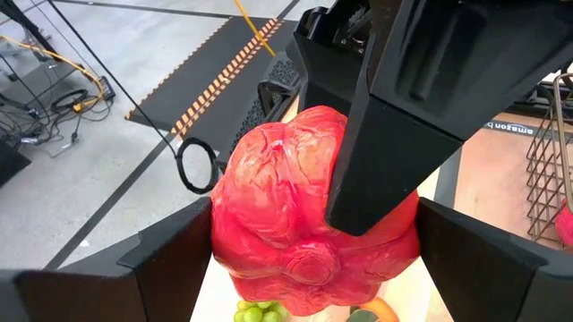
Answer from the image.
**Question:** At what distance from the camera does the spot at pixel (30, 224) appear?
[A] 93 cm [B] 157 cm
**Answer:** [B] 157 cm

**Question:** Could you figure out which of the spot at pixel (167, 189) and the spot at pixel (430, 181) is farther away?
[A] the spot at pixel (430, 181) [B] the spot at pixel (167, 189)
**Answer:** [B] the spot at pixel (167, 189)

**Question:** Estimate how far from the lens the spot at pixel (68, 250) is.
[A] 88 cm [B] 230 cm [C] 142 cm
**Answer:** [C] 142 cm

**Question:** 200 cm: is the spot at pixel (87, 243) farther than that from the camera?
[A] Yes [B] No
**Answer:** [B] No

